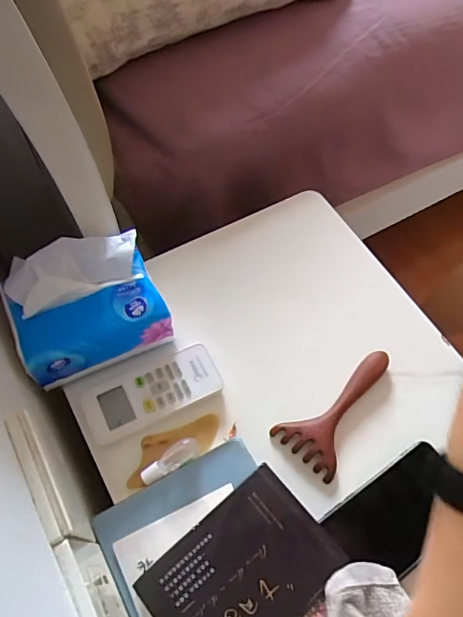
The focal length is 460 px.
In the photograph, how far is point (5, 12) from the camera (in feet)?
0.926

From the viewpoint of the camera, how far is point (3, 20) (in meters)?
0.289

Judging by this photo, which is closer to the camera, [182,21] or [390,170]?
[182,21]

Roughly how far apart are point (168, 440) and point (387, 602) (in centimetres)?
21.7

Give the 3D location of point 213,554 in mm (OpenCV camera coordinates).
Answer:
(-14, 192, 346)

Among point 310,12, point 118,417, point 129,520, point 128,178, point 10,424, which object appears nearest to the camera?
point 10,424

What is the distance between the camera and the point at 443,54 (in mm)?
668

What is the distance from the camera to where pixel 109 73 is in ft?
1.795

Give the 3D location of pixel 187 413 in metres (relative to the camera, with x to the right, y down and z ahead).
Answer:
(-0.042, 0.102, 0.432)

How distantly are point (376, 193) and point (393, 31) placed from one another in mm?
264

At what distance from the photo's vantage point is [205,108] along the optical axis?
0.543m

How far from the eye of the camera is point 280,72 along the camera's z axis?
0.572 metres

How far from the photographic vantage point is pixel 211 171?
1.934 ft

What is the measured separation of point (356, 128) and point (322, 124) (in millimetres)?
77

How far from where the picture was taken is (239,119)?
55.1 centimetres

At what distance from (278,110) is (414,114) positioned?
276 mm

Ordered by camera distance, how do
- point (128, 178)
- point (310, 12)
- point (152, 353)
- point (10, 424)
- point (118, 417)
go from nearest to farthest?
1. point (10, 424)
2. point (118, 417)
3. point (152, 353)
4. point (128, 178)
5. point (310, 12)

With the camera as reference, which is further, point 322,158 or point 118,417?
point 322,158

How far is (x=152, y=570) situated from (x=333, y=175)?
1.953 ft

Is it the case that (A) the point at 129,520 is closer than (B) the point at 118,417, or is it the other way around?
(A) the point at 129,520

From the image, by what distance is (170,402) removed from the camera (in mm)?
422

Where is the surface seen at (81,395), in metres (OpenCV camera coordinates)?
(-0.143, 0.083, 0.425)

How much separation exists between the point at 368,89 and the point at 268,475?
518 mm
